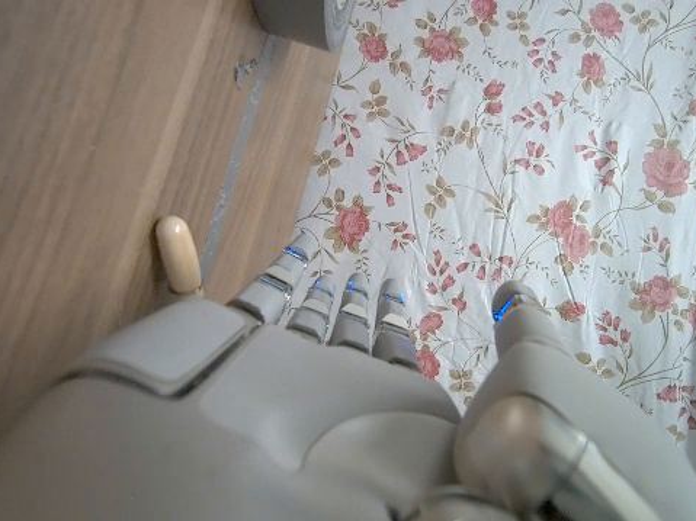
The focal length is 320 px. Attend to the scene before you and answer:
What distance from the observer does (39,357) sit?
130mm

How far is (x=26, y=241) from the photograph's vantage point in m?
0.12

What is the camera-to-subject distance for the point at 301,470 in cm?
5.2

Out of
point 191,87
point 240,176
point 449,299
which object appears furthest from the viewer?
point 449,299

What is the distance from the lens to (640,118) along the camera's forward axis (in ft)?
1.81

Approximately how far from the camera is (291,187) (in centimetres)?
44.4

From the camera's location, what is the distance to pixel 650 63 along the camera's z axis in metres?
0.56

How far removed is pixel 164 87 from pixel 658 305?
0.72 metres

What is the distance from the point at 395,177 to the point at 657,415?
1.872ft

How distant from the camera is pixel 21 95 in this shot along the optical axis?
0.341 feet

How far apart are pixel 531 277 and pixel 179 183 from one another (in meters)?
0.53

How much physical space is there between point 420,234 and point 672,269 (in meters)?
0.44

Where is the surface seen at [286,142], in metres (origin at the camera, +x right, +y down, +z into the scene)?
(-0.068, -0.123, 0.378)

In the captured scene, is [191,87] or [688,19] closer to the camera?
[191,87]

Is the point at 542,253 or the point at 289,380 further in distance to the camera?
the point at 542,253

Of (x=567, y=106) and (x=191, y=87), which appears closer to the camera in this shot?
(x=191, y=87)

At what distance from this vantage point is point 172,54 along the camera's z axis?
162mm

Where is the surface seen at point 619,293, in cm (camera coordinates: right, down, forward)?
(46.7, 5.3, 52.1)

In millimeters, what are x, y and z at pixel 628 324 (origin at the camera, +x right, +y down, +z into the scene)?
(479, 101, 515)

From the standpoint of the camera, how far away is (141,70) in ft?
0.48

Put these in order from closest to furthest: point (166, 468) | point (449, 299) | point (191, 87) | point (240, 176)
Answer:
point (166, 468), point (191, 87), point (240, 176), point (449, 299)

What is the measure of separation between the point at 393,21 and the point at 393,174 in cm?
25.6

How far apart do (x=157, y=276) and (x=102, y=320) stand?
0.04 metres
